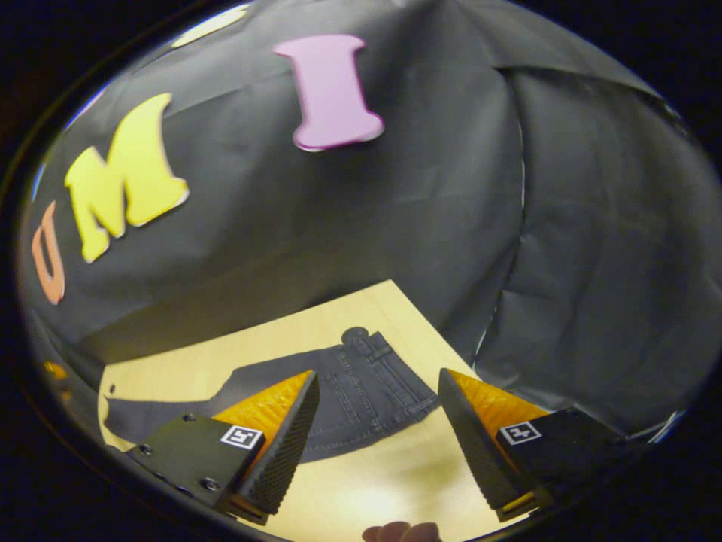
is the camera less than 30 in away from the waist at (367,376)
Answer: Yes
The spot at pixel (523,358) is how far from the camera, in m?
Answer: 0.708 m
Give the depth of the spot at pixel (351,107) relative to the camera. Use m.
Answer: 0.377 m
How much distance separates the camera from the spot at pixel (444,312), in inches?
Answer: 26.6 in
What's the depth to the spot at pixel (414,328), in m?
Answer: 0.418 m
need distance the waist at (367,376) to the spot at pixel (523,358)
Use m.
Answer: 0.736 m
